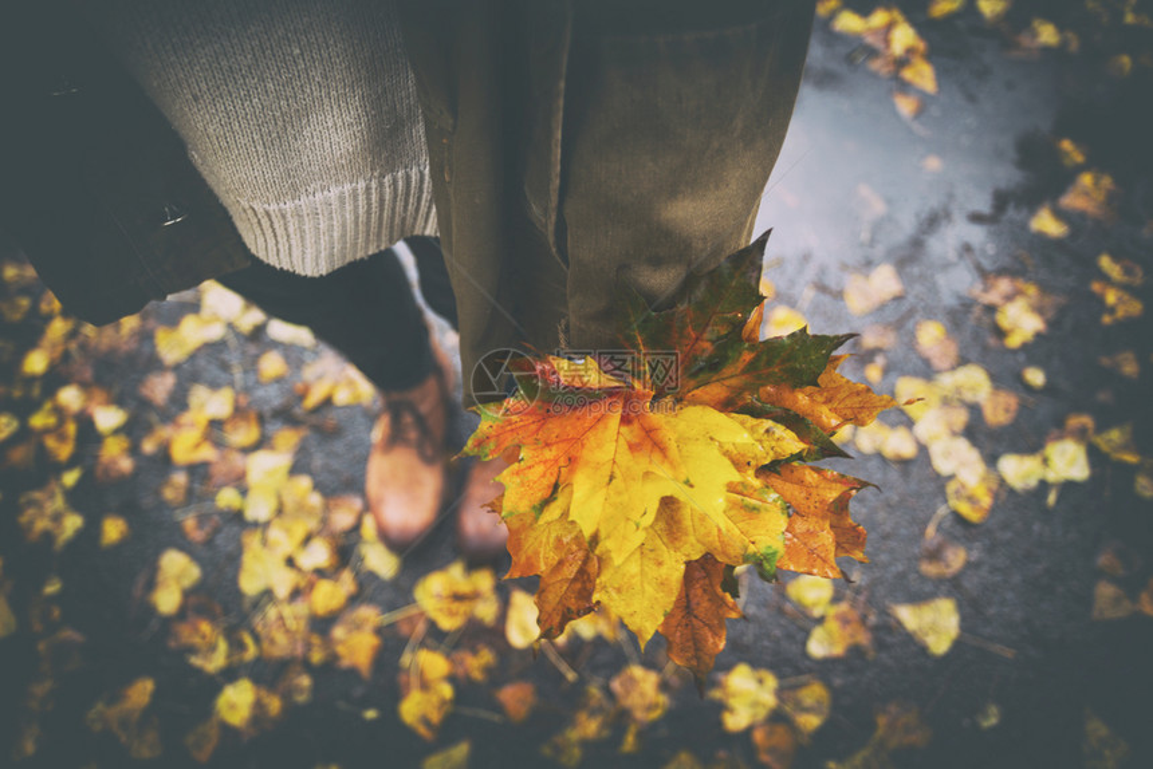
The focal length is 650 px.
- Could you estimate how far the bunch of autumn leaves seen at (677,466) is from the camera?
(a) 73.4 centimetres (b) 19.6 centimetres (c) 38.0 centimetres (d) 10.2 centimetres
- c
